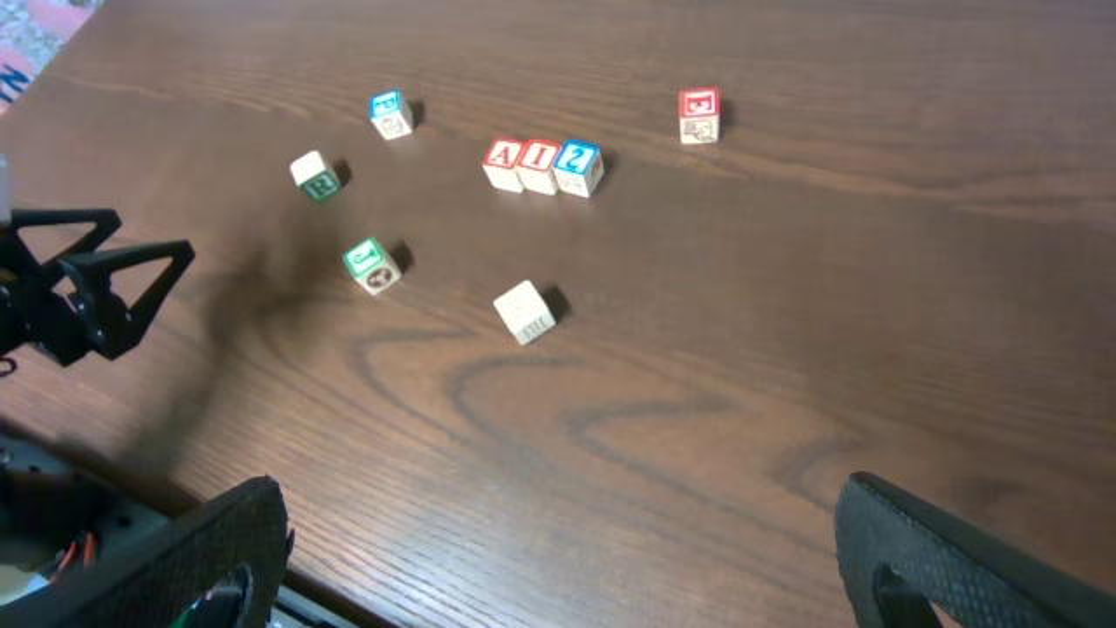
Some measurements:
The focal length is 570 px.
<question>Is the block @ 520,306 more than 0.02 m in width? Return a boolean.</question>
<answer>True</answer>
